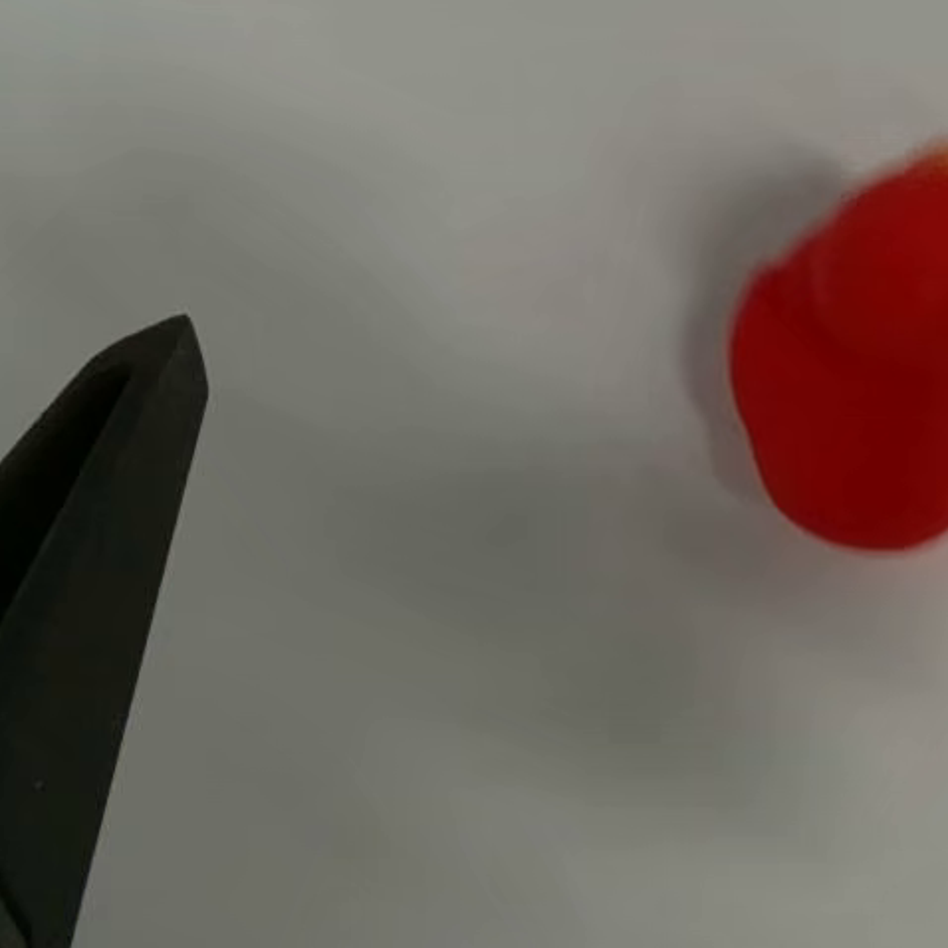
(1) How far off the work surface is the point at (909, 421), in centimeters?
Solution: 2.8 cm
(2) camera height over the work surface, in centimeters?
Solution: 19.6 cm
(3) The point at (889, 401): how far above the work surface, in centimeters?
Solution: 2.9 cm
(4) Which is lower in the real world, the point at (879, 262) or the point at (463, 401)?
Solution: the point at (463, 401)
